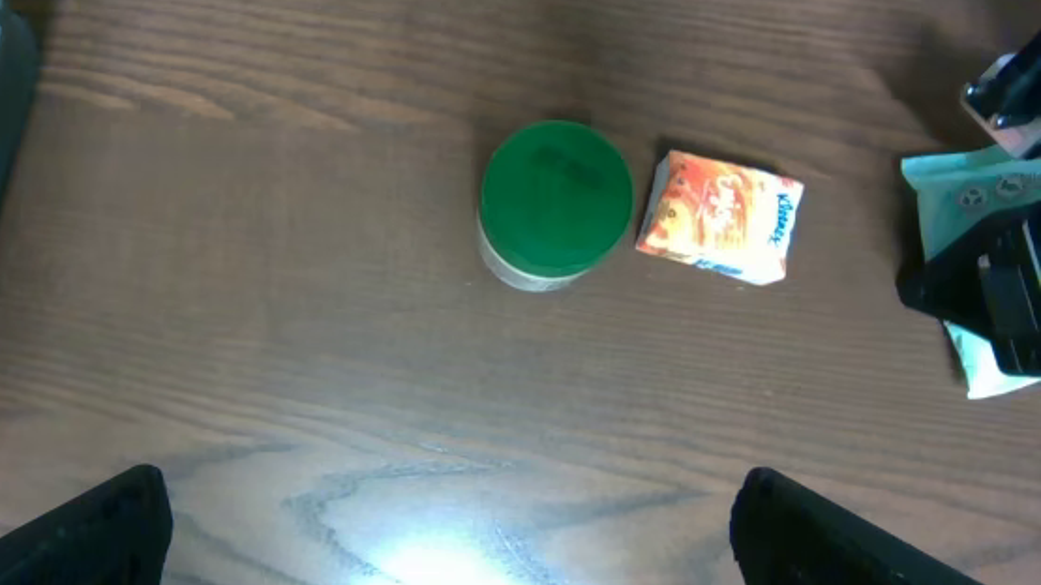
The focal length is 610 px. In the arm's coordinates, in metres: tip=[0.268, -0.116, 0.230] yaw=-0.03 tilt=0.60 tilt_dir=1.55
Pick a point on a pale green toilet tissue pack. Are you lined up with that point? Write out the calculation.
Pale green toilet tissue pack: pixel (972, 184)
Spot straight below the gripper: (446, 410)
Gap right in the picture ≈ 0.271 m
Gap up in the picture ≈ 0.120 m
Picture right, in the arm's axes = (cos(yaw), sin(yaw)) = (cos(-0.03), sin(-0.03)) = (1.000, -0.030)
Picture up, in the arm's axes = (-sin(yaw), cos(yaw)) = (0.030, 1.000)
Move = gap right * picture right + gap up * picture up = 0.271 * (1.000, -0.030) + 0.120 * (0.030, 1.000) = (0.275, 0.112) m
New position = tip + move = (0.268, -0.116) + (0.275, 0.112) = (0.543, -0.004) m
Distance to move = sqrt(0.275^2 + 0.112^2) = 0.297 m
Lined up (within 0.02 m)? 0.297 >= 0.02, so no
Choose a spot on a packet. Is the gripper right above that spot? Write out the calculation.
Packet: pixel (717, 224)
Spot straight below the gripper: (446, 410)
Gap right in the picture ≈ 0.137 m
Gap up in the picture ≈ 0.097 m
Picture right, in the arm's axes = (cos(yaw), sin(yaw)) = (cos(-0.03), sin(-0.03)) = (1.000, -0.030)
Picture up, in the arm's axes = (-sin(yaw), cos(yaw)) = (0.030, 1.000)
Move = gap right * picture right + gap up * picture up = 0.137 * (1.000, -0.030) + 0.097 * (0.030, 1.000) = (0.140, 0.093) m
New position = tip + move = (0.268, -0.116) + (0.140, 0.093) = (0.408, -0.023) m
Distance to move = sqrt(0.140^2 + 0.093^2) = 0.168 m
Lined up (within 0.02 m)? 0.168 >= 0.02, so no
